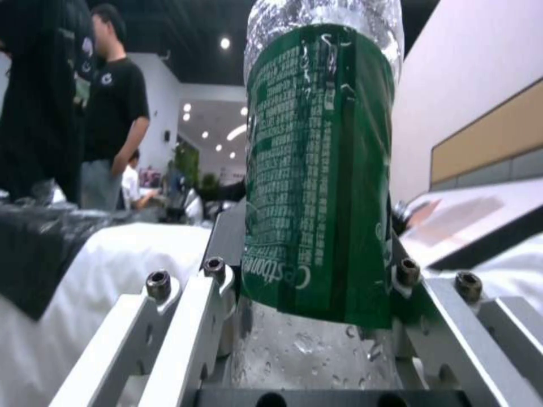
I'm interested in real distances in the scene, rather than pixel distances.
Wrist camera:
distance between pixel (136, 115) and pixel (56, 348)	1.460 m
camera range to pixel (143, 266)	0.459 m
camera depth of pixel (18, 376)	0.440 m
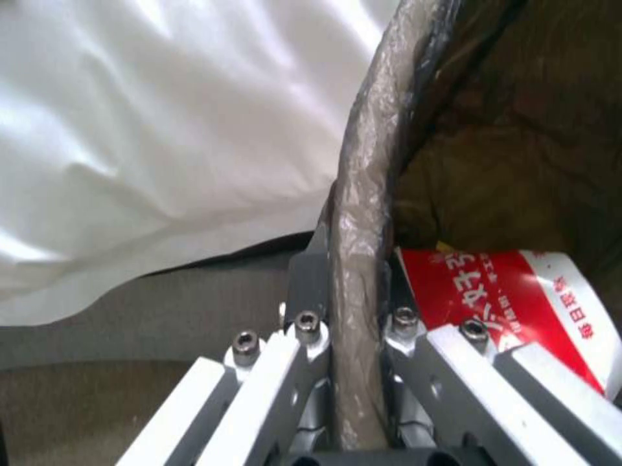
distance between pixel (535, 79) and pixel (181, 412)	0.219 m
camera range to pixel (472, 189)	0.215 m
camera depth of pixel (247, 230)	0.308 m
